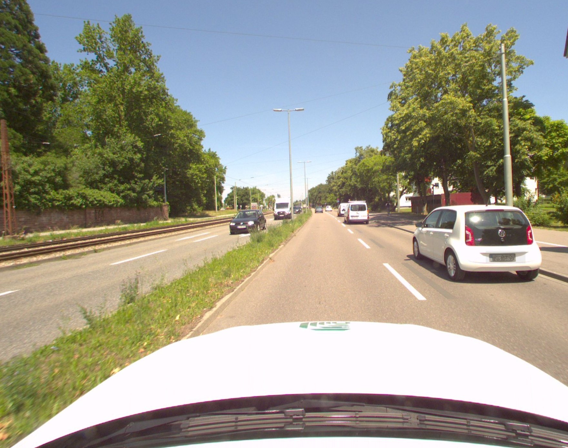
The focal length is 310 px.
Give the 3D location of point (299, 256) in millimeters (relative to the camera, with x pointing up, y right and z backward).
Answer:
(-969, 546, -9767)

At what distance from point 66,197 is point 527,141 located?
35.1m

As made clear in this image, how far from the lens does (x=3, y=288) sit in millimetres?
8080

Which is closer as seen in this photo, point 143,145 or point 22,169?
point 22,169

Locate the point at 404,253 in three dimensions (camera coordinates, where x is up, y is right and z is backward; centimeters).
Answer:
(-90, 373, -926)

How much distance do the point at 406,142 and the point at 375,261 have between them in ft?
48.1

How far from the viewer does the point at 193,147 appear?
50.9 metres

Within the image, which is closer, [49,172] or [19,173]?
[19,173]

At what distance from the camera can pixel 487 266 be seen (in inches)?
194

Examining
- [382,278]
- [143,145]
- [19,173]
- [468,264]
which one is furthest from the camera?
[143,145]

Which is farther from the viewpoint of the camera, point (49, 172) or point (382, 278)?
point (49, 172)

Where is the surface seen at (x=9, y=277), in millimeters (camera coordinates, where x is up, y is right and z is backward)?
(-1400, -7451, -9748)

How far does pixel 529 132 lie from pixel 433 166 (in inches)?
372

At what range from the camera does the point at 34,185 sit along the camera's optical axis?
2725 centimetres

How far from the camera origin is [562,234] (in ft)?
33.6

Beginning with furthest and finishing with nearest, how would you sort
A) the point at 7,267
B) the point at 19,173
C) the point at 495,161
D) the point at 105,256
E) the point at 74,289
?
the point at 19,173 > the point at 495,161 > the point at 105,256 > the point at 7,267 > the point at 74,289

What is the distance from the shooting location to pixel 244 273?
6.70 meters

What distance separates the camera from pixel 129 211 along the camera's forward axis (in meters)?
38.9

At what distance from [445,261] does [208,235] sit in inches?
626

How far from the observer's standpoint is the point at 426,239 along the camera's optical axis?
7.40m

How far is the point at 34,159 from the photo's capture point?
27.8m

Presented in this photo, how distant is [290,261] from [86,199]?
2953 cm

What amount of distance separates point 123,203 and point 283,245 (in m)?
30.6
